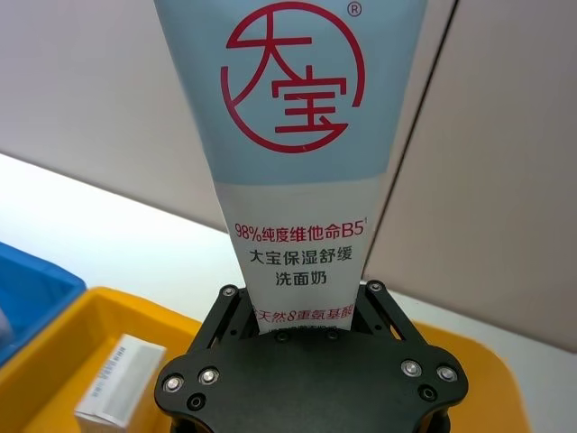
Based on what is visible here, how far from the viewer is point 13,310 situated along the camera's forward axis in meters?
0.378

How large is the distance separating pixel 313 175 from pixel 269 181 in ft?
0.036

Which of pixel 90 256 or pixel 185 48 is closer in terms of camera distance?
pixel 185 48

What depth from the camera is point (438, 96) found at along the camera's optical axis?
0.323 meters

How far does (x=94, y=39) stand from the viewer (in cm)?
44.5

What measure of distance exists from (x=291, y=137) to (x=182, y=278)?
40.4cm

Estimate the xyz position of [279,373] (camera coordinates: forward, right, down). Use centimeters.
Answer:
(10.7, -0.3, 4.8)

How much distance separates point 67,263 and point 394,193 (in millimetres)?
418

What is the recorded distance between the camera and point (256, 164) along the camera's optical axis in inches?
3.39

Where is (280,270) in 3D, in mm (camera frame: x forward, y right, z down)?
(107, -3, 16)

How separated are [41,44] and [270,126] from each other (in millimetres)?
542

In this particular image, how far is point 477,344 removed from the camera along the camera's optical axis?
0.889 ft

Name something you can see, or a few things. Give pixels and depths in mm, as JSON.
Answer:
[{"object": "tube", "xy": [293, 135], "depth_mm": 82}]

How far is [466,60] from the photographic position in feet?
0.982

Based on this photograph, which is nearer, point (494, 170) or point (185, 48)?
point (185, 48)

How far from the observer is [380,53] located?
3.00 inches

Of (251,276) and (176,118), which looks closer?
(251,276)

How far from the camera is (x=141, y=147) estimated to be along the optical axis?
51.8 cm
